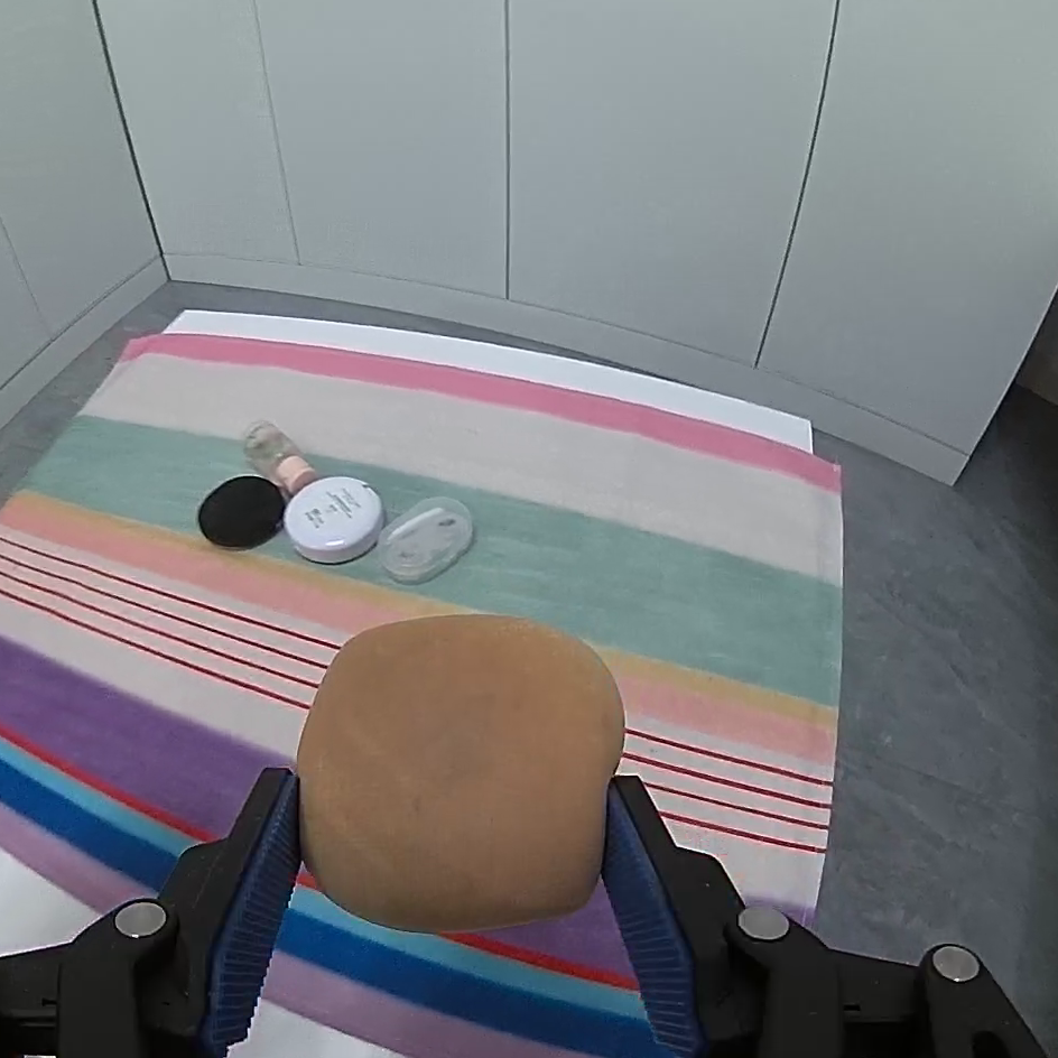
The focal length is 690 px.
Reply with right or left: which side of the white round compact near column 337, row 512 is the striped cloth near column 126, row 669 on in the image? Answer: left
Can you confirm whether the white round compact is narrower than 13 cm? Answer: yes
